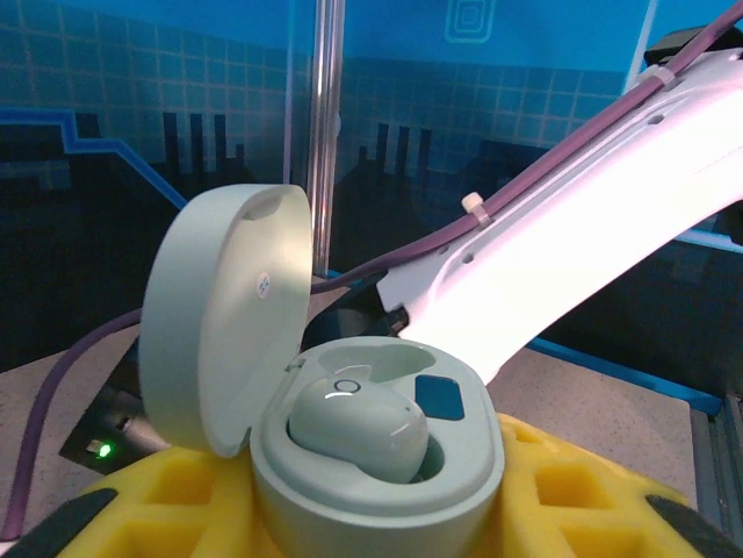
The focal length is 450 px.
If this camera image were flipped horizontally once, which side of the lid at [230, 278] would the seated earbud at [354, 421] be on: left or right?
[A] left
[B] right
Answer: A
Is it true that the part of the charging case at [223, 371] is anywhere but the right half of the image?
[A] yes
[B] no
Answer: A
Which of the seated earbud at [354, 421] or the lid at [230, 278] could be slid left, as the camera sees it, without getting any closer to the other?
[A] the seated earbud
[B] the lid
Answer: B
